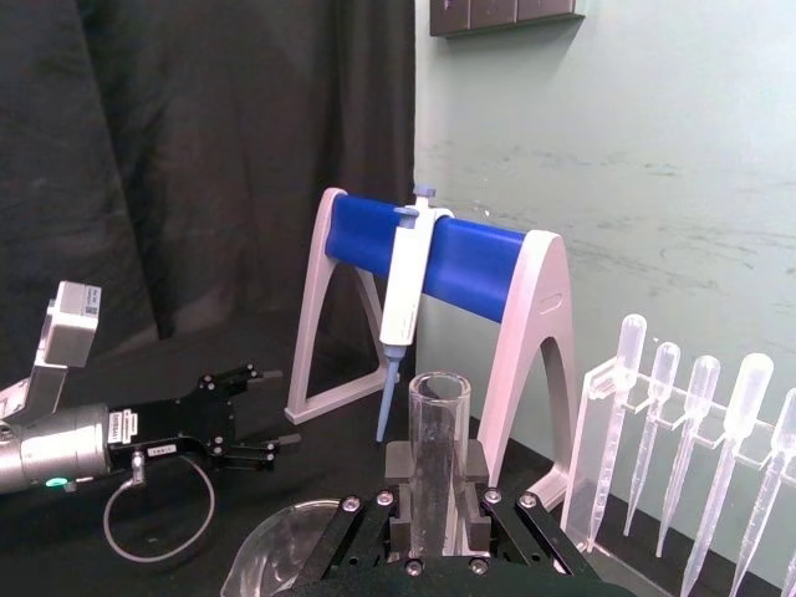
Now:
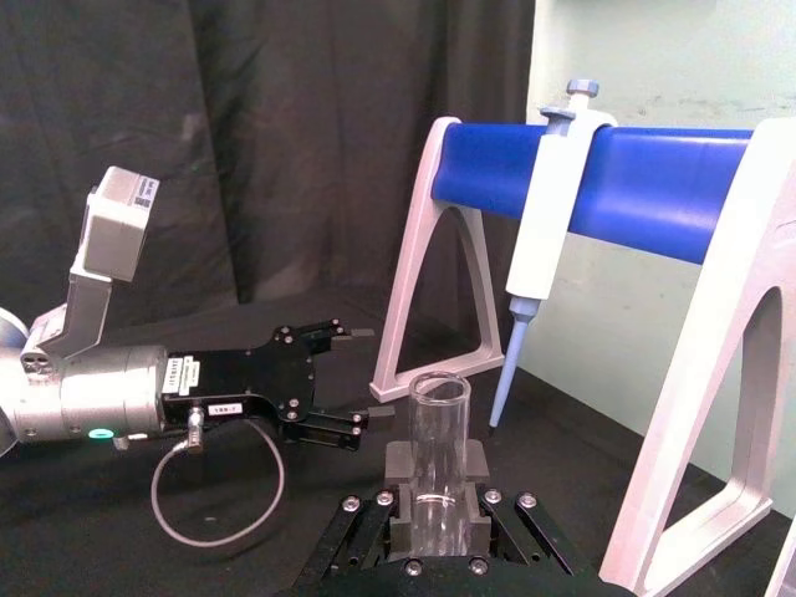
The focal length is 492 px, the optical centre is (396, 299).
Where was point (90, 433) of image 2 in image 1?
[47, 482]
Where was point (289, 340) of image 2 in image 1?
[211, 386]
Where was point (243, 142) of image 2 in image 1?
[155, 192]
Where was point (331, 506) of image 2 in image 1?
[255, 517]
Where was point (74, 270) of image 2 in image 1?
[36, 363]
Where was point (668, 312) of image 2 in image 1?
hidden
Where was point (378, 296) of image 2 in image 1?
[291, 323]
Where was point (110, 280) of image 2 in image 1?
[66, 367]
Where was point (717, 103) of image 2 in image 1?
[557, 157]
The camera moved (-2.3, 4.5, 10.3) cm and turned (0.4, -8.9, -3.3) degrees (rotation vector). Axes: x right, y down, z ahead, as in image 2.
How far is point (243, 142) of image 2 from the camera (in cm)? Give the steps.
Match in image 1: (155, 192)
Lens distortion: small
Corrected for the turn = (155, 192) rotated by (-0.4, 8.9, 3.3) degrees = (250, 191)
Disparity in y = 191 − 142 = 49 px
Pixels from centre = 191 − 299 = -108 px
Depth = (focal length × move down − pixels from centre × move ahead) / disparity = (492 × 4.5 − (-108) × 10.3) / 49 = (2214 − (-1112.4)) / 49 = 3326.4 / 49 = 67.9 cm
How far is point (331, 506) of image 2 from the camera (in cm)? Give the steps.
Match in image 1: (255, 517)
Lens distortion: small
Corrected for the turn = (255, 517) rotated by (-0.4, 8.9, 3.3) degrees = (323, 508)
Disparity in x = 323 − 331 = -8 px, too small to triangulate
Estimated depth ≈ 37.4 cm
